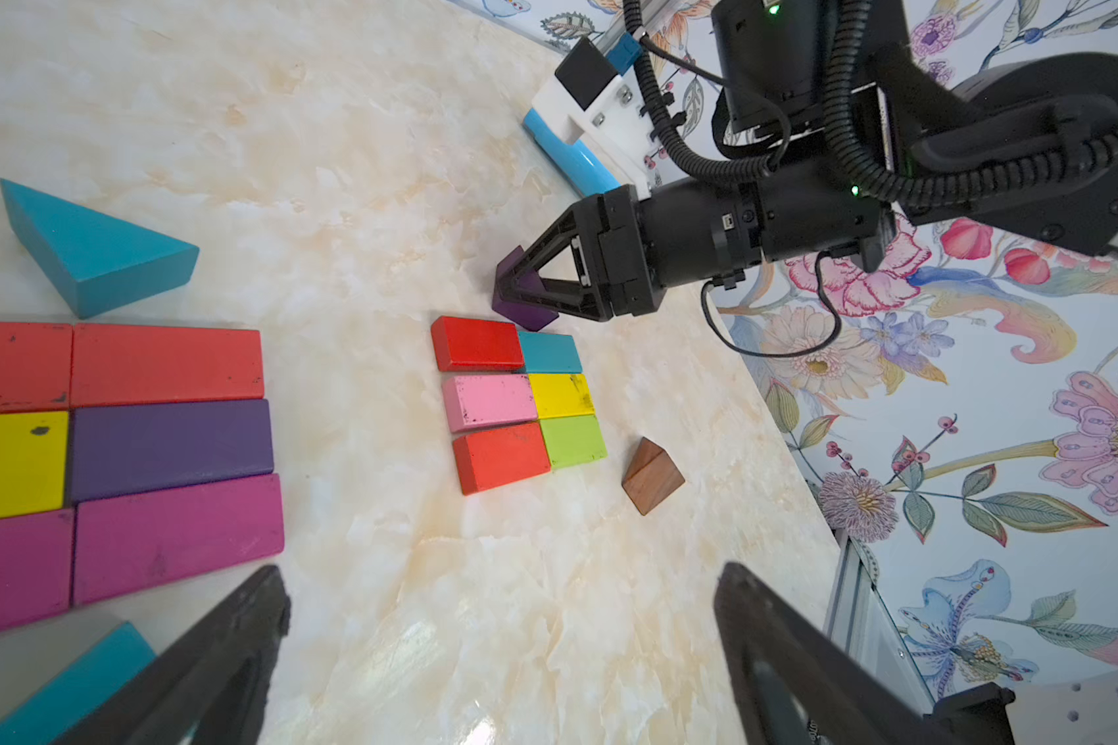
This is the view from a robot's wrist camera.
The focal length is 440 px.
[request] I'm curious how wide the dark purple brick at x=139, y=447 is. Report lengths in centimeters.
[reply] around 2.9 centimeters
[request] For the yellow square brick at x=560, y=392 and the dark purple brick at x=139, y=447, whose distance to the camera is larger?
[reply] the yellow square brick
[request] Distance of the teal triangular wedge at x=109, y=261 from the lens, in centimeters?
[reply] around 15.9 centimeters
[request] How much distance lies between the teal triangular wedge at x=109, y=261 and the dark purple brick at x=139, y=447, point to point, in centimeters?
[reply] around 6.4 centimeters
